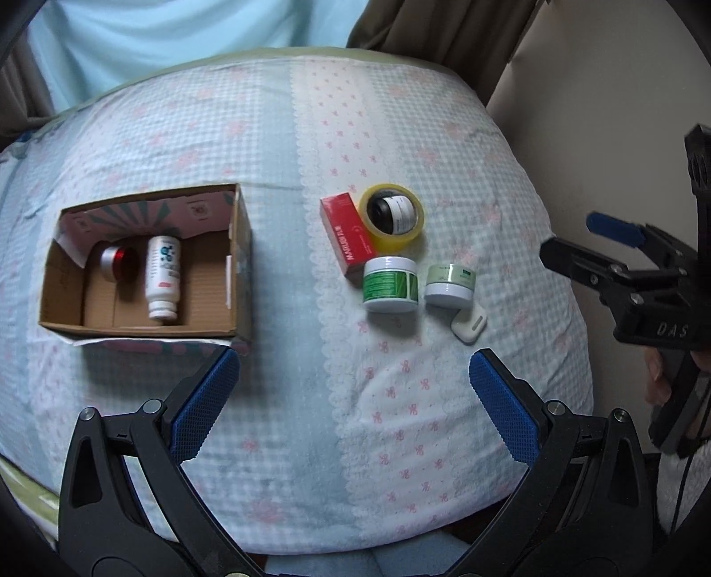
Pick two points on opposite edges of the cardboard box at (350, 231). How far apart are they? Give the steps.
True size: about 4.6 cm
Edges: (330, 239), (364, 227)
Size in pixels = sqrt((364 - 330)^2 + (239 - 227)^2) = 36 px
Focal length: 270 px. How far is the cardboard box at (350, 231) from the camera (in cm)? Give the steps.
Depth = focal length * true size / size in pixels = 270 * 4.6 / 36 = 34.5 cm
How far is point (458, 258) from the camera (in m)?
0.40
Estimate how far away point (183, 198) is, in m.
0.26
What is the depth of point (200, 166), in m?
0.37
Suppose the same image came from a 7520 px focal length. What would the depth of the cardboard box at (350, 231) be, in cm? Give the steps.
Depth = focal length * true size / size in pixels = 7520 * 4.6 / 36 = 960.9 cm
